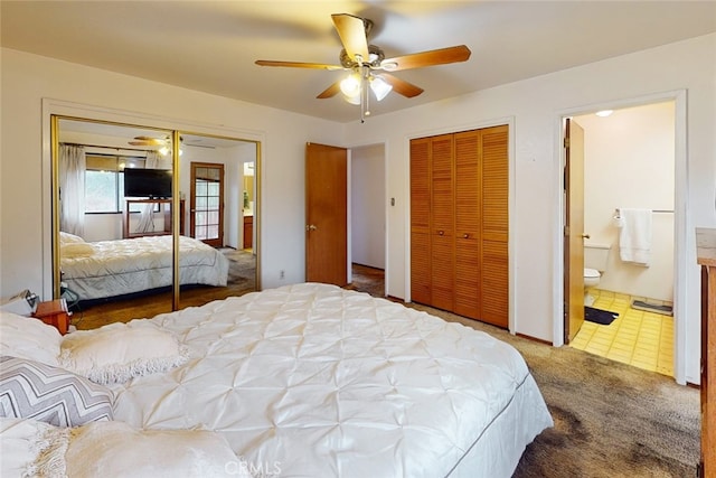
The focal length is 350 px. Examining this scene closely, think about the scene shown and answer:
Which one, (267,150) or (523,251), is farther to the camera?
(267,150)

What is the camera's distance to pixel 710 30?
2240 mm

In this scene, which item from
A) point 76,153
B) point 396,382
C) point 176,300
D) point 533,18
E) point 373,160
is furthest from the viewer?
point 373,160

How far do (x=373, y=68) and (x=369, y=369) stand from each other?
1836mm

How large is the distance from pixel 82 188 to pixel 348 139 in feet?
10.3

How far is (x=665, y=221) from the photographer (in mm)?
3980

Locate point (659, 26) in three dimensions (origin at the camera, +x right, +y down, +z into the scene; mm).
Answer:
(1904, -1343, 2184)

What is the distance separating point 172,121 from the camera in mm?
3422

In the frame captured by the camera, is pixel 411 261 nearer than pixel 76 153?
No

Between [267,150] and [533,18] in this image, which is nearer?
[533,18]

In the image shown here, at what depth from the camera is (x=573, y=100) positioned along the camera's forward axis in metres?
2.87

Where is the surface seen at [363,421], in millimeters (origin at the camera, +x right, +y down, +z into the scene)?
(15, 555, 1052)

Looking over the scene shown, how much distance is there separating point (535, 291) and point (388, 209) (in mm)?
1968

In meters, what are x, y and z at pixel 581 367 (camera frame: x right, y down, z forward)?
(1.73, 1.00, 2.68)

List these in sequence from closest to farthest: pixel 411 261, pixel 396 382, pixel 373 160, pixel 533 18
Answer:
pixel 396 382
pixel 533 18
pixel 411 261
pixel 373 160

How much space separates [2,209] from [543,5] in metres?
3.97

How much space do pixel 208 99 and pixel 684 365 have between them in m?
4.67

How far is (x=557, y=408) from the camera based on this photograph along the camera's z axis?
7.04 ft

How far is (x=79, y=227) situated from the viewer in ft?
9.86

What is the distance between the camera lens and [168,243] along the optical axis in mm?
3518

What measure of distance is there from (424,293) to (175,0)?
11.5 ft

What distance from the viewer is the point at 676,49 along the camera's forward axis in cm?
240

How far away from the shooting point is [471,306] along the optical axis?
3.72 meters
